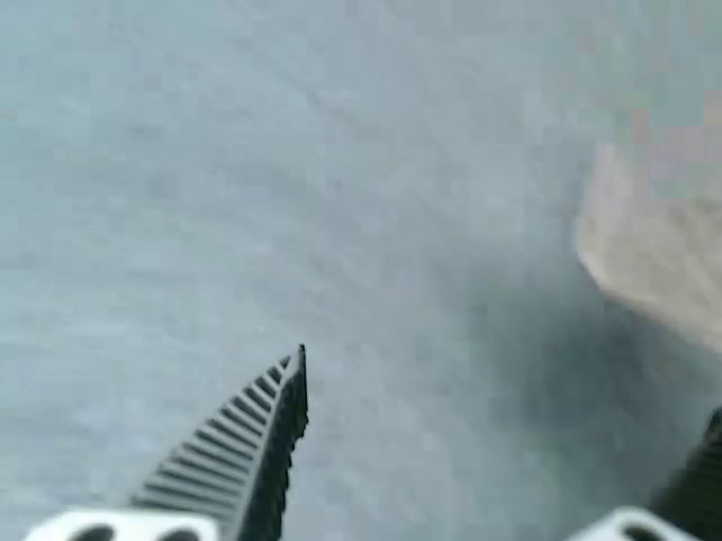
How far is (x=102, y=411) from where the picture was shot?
252mm

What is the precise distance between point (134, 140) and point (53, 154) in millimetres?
46

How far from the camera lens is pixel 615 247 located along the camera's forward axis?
0.235m

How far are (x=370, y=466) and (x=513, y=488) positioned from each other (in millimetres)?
64

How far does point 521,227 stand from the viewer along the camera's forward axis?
0.240 metres

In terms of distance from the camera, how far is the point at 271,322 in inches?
9.79

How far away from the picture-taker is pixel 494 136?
247 mm

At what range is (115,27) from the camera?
275mm

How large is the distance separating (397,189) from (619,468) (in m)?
0.158

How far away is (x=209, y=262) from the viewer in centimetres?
25.6

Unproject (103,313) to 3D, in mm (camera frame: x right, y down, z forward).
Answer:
(-125, 26, 260)

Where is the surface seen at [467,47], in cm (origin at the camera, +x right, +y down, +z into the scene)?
(5.8, -10.6, 25.5)

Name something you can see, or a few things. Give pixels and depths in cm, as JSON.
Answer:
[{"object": "basket", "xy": [654, 248], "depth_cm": 23.3}]

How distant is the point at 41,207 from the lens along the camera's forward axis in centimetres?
27.0

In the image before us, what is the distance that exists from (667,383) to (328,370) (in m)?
0.150
